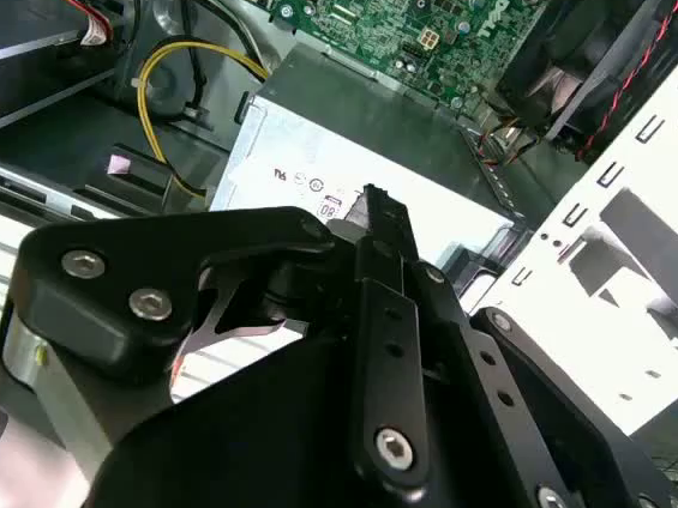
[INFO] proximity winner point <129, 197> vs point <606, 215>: point <129, 197>
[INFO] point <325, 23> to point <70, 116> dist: 178 millimetres
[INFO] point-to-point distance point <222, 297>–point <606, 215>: 377 millimetres
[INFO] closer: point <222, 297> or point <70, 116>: point <222, 297>
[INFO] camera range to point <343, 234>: 134 millimetres
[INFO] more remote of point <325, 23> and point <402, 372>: point <325, 23>
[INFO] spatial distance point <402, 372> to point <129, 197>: 192 millimetres
